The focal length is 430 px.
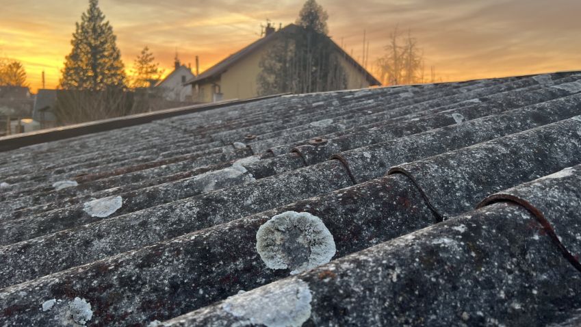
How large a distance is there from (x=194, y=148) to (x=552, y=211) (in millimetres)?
3969

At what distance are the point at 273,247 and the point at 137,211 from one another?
3.41ft

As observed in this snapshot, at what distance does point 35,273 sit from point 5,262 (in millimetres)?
181

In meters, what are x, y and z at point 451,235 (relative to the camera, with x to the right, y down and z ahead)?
(0.45, 0.20, 1.20)

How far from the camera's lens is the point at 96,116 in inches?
972

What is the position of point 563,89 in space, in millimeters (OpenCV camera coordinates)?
(2568, -692, 4023)

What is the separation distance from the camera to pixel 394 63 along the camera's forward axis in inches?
931

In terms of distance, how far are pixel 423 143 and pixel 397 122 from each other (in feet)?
4.28

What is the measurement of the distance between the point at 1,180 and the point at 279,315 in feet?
16.2

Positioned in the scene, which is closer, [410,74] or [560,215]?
[560,215]

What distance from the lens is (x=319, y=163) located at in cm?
234

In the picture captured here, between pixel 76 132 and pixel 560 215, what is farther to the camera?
pixel 76 132

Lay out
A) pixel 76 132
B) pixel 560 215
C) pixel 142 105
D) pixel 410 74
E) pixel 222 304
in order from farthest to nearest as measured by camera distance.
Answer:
pixel 142 105 → pixel 410 74 → pixel 76 132 → pixel 560 215 → pixel 222 304

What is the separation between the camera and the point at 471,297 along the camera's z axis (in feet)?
3.54

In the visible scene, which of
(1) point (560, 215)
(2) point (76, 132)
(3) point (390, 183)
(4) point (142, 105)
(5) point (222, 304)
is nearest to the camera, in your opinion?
(5) point (222, 304)

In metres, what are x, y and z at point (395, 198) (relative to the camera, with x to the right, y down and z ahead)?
(0.41, 0.14, 1.69)

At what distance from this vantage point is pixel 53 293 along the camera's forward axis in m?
1.40

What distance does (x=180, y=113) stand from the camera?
414 inches

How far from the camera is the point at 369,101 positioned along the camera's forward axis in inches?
239

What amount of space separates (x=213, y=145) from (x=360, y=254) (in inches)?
147

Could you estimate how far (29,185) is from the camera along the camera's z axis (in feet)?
14.0

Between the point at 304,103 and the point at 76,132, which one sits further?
the point at 76,132

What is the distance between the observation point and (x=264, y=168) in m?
2.66
